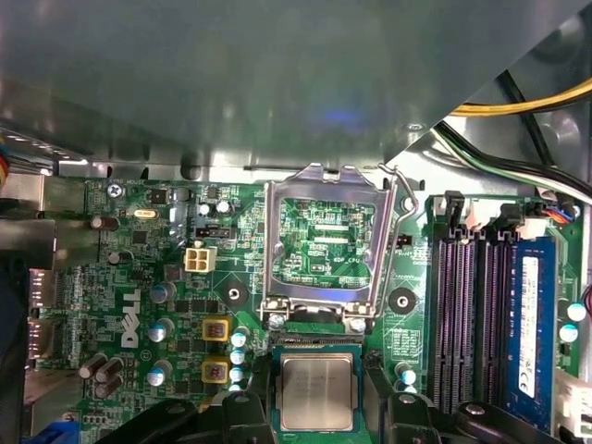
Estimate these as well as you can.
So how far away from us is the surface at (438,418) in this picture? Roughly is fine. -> The depth is 0.11 m.
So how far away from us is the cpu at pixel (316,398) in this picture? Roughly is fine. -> The depth is 0.15 m.
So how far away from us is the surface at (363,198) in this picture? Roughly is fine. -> The depth is 0.14 m.
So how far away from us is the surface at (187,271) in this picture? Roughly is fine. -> The depth is 0.16 m.
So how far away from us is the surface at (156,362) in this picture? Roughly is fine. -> The depth is 0.16 m.
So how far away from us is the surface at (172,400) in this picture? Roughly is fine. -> The depth is 0.11 m.
